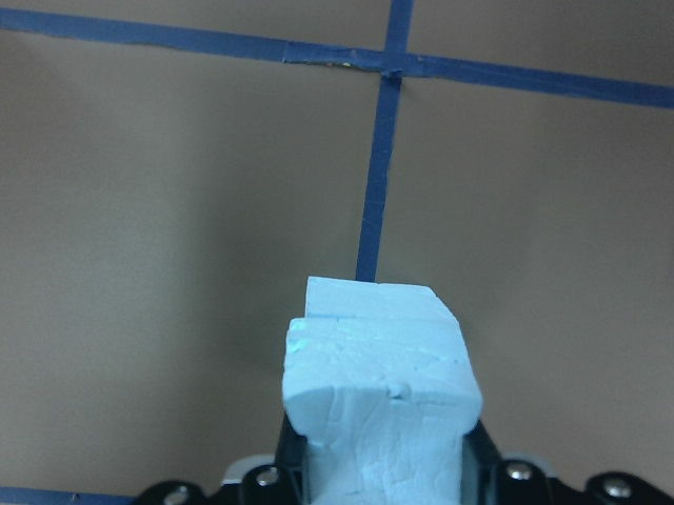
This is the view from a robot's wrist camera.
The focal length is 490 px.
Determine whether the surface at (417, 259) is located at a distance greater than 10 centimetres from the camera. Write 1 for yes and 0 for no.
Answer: 1
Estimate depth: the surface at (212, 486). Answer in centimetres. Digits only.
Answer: 10.5
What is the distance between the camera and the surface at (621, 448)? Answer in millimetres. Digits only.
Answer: 260
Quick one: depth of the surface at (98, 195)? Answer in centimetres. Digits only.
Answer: 23.0
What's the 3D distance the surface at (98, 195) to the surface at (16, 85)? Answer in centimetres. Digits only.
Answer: 6.0
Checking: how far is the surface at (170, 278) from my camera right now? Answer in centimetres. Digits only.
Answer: 23.8
